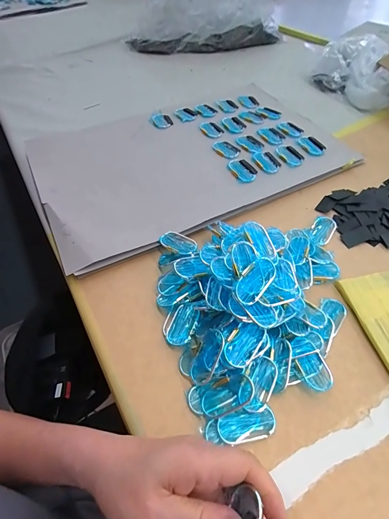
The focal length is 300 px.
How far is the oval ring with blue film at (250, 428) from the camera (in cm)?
29.3
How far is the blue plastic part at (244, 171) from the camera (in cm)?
53.5
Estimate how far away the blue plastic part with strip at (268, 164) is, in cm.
54.1
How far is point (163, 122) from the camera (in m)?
0.626
